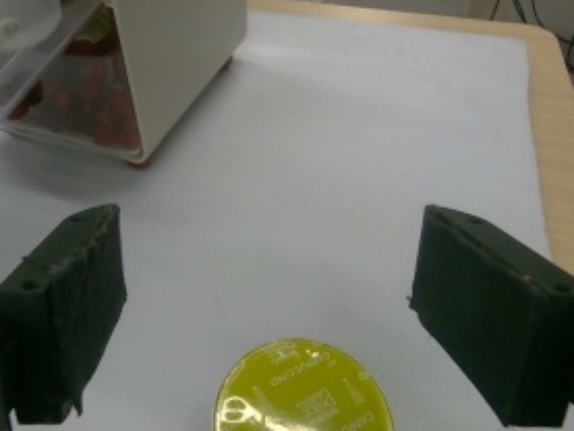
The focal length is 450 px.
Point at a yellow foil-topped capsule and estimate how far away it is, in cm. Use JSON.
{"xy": [305, 398], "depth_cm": 13.7}
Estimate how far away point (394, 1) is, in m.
1.980
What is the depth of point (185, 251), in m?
0.225
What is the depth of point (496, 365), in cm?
7.5
